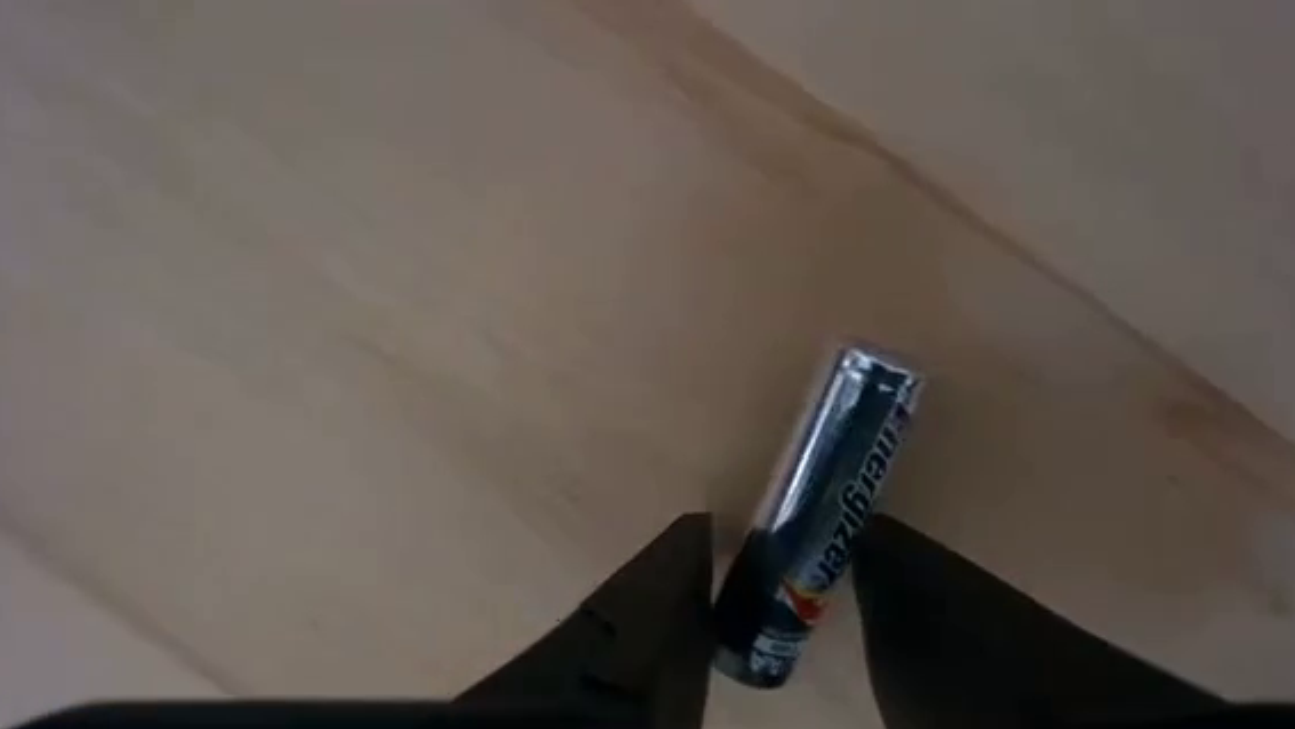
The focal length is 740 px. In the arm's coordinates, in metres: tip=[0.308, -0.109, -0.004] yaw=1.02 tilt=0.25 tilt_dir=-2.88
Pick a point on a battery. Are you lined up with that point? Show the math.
Battery: pixel (834, 465)
Going straight down, the gripper lands at: (779, 547)
Offset right in the picture ≈ 0.008 m
Offset up in the picture ≈ 0.017 m
Picture right, in the arm's axes = (cos(yaw), sin(yaw)) = (cos(1.02), sin(1.02)) = (0.523, 0.852)
Picture up, in the arm's axes = (-sin(yaw), cos(yaw)) = (-0.852, 0.523)
Move = offset right × picture right + offset up × picture up = 0.008 × (0.523, 0.852) + 0.017 × (-0.852, 0.523) = (-0.010, 0.016) m
New position = tip + move = (0.308, -0.109) + (-0.010, 0.016) = (0.298, -0.093) m
Length of the move = √((-0.010)² + 0.016²) = 0.019 m
Lined up (within 0.02 m)? 0.019 < 0.02, so yes
